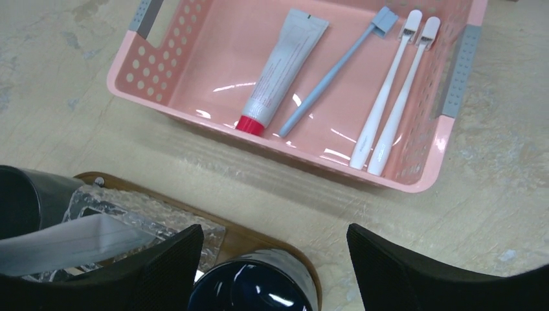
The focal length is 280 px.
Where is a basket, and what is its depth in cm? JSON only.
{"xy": [189, 78], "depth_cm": 34.0}
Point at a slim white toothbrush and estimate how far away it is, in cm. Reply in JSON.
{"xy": [378, 161], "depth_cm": 28.3}
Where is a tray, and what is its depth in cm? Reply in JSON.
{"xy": [245, 240], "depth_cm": 27.2}
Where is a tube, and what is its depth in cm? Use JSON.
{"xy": [303, 27], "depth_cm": 31.5}
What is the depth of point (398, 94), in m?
0.298
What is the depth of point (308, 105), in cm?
30.0
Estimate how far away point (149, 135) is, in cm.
33.7
